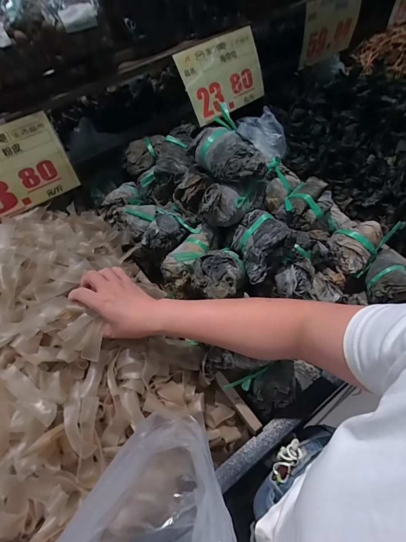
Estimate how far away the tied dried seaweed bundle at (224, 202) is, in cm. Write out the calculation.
Endpoints: (199, 205), (249, 205)
True size ≈ 8.4 cm
Size in pixels = 249 - 199 = 50 px
Focal length ≈ 320 px
Depth = focal length * true size / size in pixels = 320 * 8.4 / 50 = 53.8 cm
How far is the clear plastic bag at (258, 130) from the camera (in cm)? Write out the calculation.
Endpoints: (250, 116), (281, 159)
True size ≈ 11.9 cm
Size in pixels = sqrt((281 - 250)^2 + (159 - 116)^2) = 53 px
Depth = focal length * true size / size in pixels = 320 * 11.9 / 53 = 71.8 cm
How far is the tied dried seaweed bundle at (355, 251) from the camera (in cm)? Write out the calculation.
Endpoints: (355, 223), (355, 274)
True size ≈ 9.6 cm
Size in pixels = 274 - 223 = 51 px
Depth = focal length * true size / size in pixels = 320 * 9.6 / 51 = 60.2 cm
